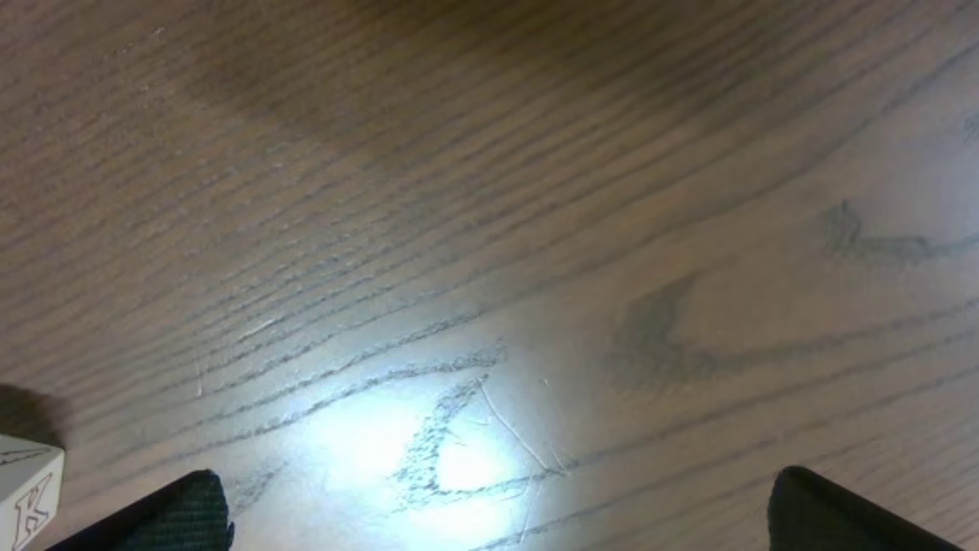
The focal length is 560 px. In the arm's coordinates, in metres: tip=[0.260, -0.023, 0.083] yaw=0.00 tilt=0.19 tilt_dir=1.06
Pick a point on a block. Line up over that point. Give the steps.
Block: at (4, 470)
Spot straight below the gripper: (464, 337)
Offset right in the picture ≈ -0.142 m
Offset up in the picture ≈ -0.036 m
Picture right, in the arm's axes = (cos(yaw), sin(yaw)) = (cos(0.00), sin(0.00)) = (1.000, 0.000)
Picture up, in the arm's axes = (-sin(yaw), cos(yaw)) = (0.000, 1.000)
Move = offset right · picture right + offset up · picture up = -0.142 · (1.000, 0.000) + (-0.036) · (0.000, 1.000) = (-0.142, -0.036) m
New position = tip + move = (0.260, -0.023) + (-0.142, -0.036) = (0.118, -0.059) m
Distance to move = √((-0.142)² + (-0.036)²) = 0.146 m
Lined up already (within 0.02 m)? 0.146 ≥ 0.02, so no
